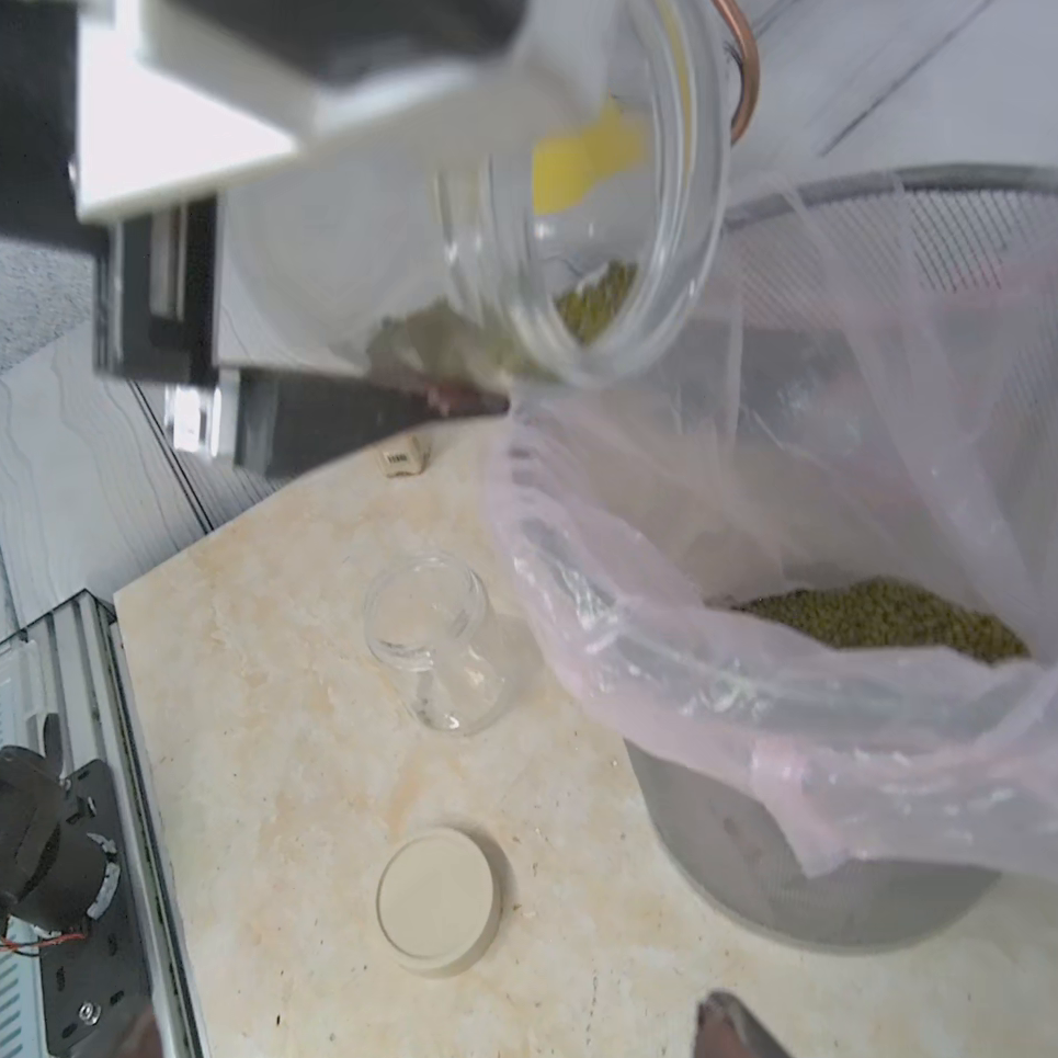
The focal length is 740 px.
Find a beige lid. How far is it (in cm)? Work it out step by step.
Position in the image: (438, 897)
Edges: (377, 922), (494, 883)
Apparent size = √((494 - 377)² + (922 - 883)²) = 123 px
Physical size ≈ 7.6 cm
Distance from the camera = focal length × physical size / apparent size = 740 × 7.6 / 123 = 45.7 cm
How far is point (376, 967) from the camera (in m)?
0.44
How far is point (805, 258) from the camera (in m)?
0.30
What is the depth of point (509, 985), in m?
0.41
